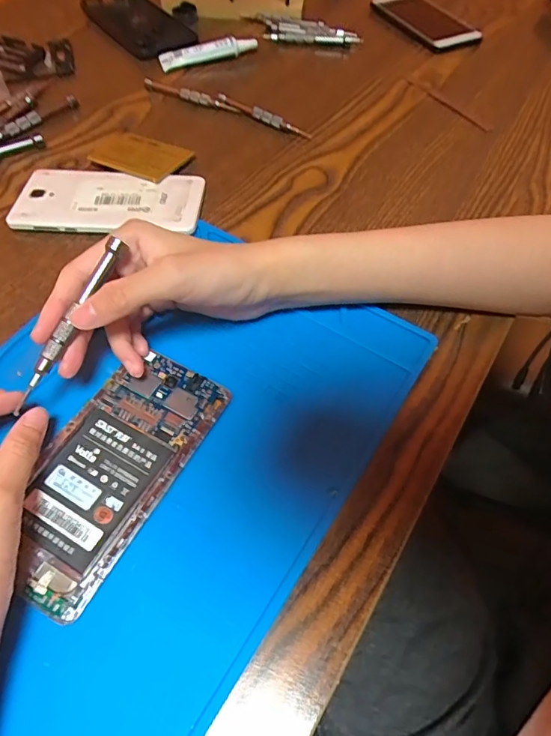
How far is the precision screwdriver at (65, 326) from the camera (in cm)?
25.2
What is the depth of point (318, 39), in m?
0.53
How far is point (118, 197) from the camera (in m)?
0.37
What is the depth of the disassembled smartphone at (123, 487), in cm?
25.5
